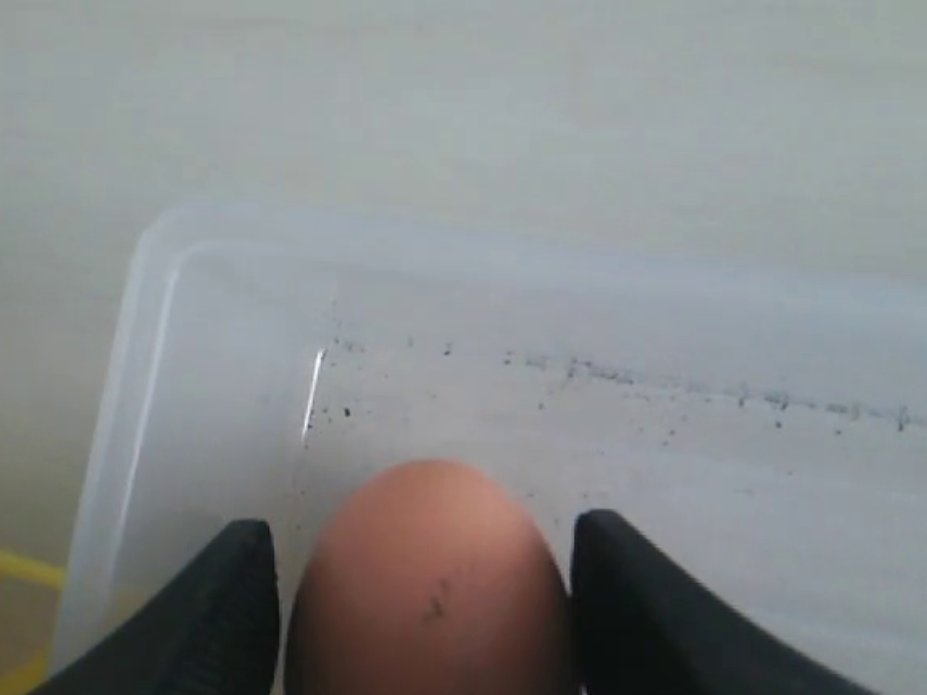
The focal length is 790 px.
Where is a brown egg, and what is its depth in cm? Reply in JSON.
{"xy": [430, 662], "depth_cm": 9.5}
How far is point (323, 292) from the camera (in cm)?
15.6
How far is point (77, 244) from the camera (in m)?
0.166
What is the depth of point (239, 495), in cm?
15.2
